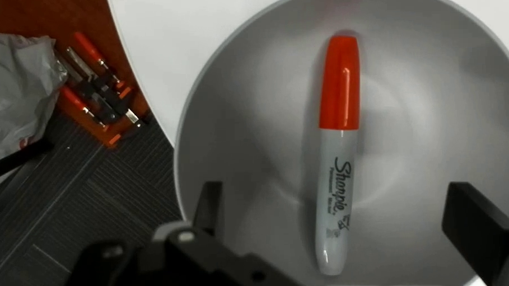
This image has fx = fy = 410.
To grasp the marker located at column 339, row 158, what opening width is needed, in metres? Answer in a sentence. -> The span of the marker located at column 339, row 158 from edge to edge is 0.020 m.
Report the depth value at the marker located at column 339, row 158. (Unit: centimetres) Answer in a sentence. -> Seen from the camera, the marker located at column 339, row 158 lies at a depth of 23.0 cm.
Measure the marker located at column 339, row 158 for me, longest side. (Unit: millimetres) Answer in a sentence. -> Measured along its longest side, the marker located at column 339, row 158 is about 136 mm.
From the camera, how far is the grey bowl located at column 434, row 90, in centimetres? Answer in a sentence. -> Seen from the camera, the grey bowl located at column 434, row 90 lies at a depth of 23.1 cm.
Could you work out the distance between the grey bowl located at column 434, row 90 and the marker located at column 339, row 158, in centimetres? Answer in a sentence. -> A string stretched from the grey bowl located at column 434, row 90 to the marker located at column 339, row 158 would measure 6.6 cm.
